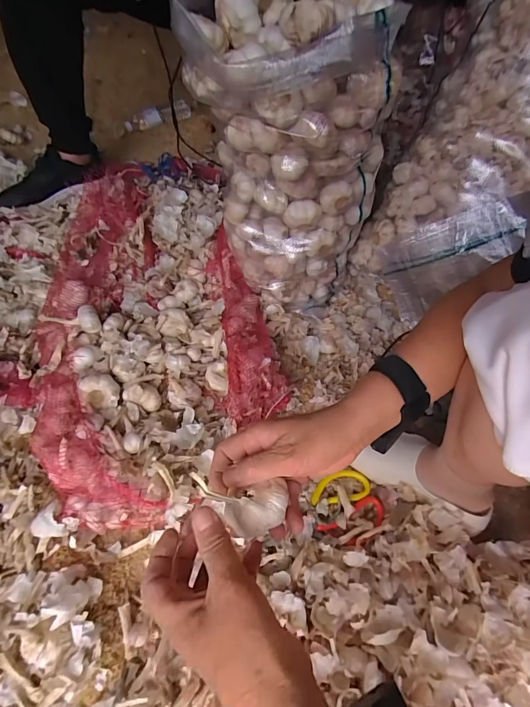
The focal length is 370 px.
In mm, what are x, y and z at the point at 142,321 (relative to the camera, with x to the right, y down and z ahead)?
(-225, -63, 716)

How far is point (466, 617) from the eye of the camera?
0.47 metres

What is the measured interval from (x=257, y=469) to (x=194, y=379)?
38.1cm

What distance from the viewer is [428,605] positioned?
0.48 m

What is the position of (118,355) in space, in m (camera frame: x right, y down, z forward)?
(-0.239, 0.000, 0.643)

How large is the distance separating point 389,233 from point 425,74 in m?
1.34

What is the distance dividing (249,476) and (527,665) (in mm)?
446

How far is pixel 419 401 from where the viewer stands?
33.8cm

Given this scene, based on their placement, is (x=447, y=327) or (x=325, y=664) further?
(x=325, y=664)

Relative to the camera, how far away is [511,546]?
51.5cm

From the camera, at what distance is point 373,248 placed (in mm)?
772

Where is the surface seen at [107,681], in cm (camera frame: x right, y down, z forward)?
(-18.4, 38.8, 48.4)

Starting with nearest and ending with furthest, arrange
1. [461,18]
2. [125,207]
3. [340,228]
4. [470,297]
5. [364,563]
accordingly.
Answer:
[470,297] < [364,563] < [340,228] < [125,207] < [461,18]

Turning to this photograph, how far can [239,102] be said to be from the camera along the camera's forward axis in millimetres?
470

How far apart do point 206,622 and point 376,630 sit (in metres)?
0.35

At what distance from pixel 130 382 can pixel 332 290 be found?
436 millimetres

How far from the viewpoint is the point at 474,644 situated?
1.435ft

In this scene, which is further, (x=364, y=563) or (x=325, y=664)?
(x=364, y=563)

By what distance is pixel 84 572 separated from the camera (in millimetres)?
543

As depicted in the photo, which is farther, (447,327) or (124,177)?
(124,177)

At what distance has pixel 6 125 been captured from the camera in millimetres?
1217

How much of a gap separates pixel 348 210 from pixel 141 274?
1.489 ft

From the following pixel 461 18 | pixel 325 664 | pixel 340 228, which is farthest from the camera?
pixel 461 18
